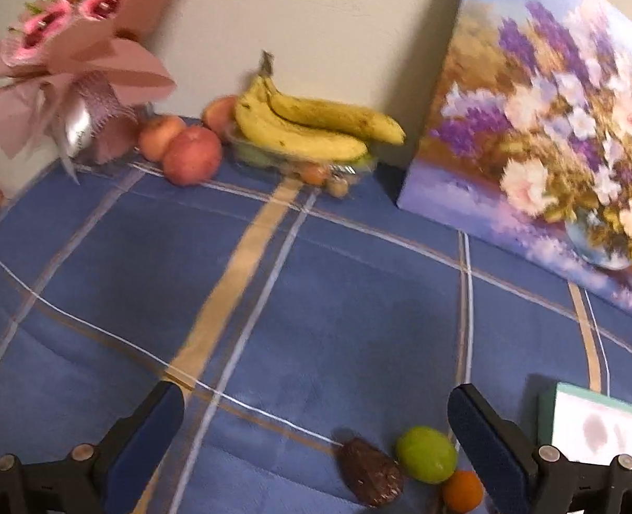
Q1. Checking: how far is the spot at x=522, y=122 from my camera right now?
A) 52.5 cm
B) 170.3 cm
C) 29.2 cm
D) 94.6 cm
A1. C

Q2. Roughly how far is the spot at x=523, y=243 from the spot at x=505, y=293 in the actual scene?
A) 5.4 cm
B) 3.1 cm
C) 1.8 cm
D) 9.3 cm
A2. D

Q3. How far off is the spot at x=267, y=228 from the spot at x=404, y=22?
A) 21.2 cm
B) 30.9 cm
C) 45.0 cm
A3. B

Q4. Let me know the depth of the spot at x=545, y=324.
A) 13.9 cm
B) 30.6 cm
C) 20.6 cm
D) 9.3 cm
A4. B

